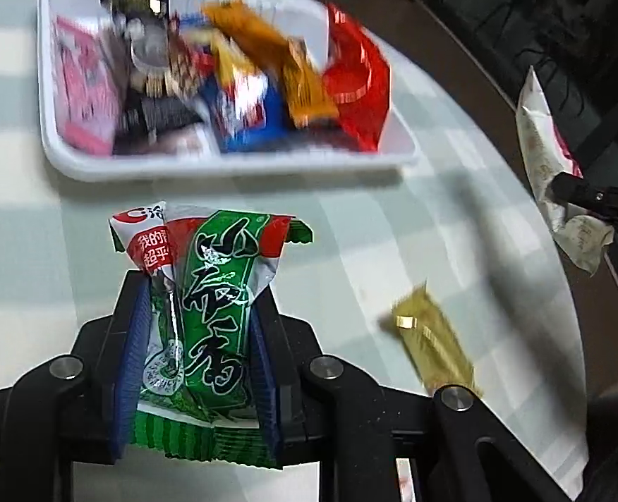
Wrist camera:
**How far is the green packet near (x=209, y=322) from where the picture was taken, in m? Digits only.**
0.103

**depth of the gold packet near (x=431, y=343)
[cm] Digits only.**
26.2

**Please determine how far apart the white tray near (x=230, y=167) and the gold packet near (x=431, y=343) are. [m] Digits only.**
0.162

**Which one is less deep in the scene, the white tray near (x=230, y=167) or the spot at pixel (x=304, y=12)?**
white tray near (x=230, y=167)

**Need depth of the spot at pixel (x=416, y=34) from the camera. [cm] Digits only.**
194.4

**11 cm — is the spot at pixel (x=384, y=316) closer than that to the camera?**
No

